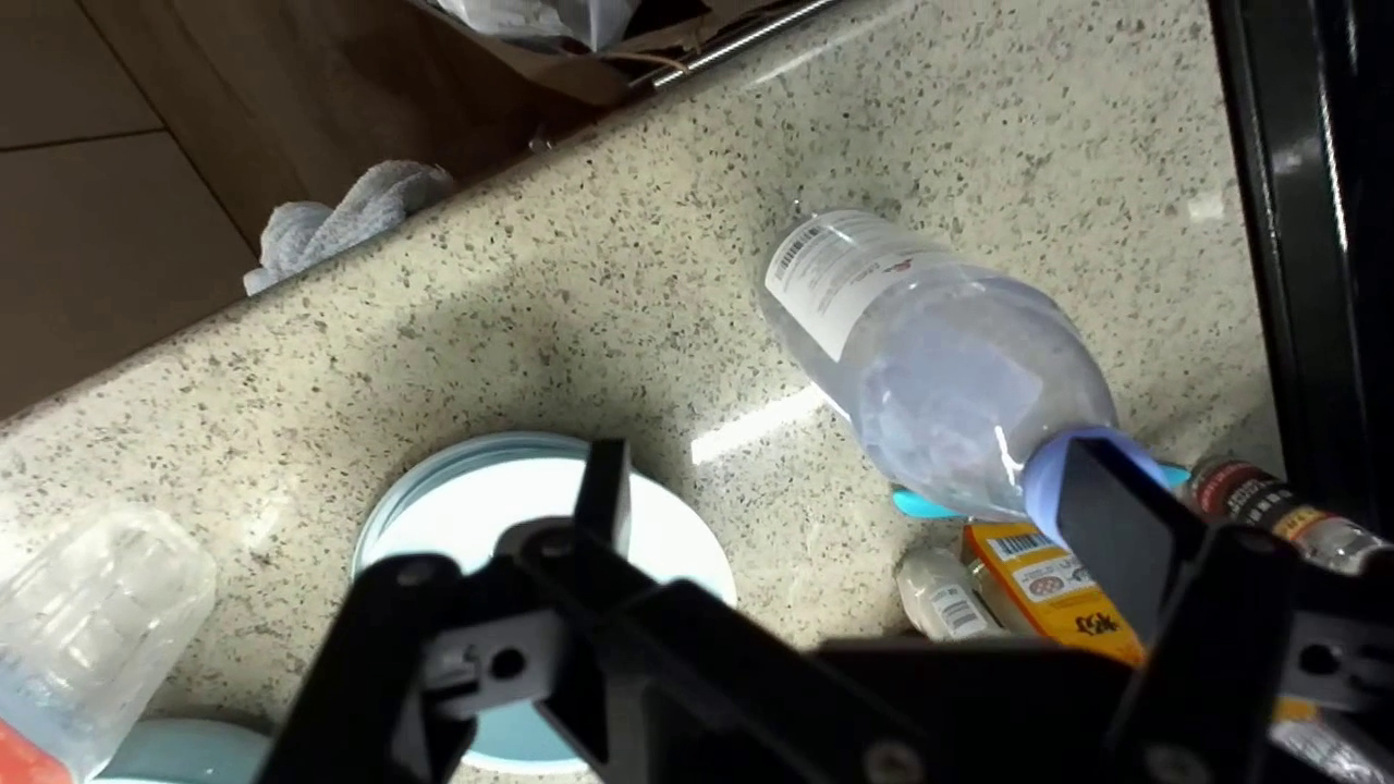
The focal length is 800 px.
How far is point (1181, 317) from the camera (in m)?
0.473
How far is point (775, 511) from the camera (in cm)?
48.2
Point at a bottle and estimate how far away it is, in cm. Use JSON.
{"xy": [945, 357], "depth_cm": 25.0}
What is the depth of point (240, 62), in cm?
108.8
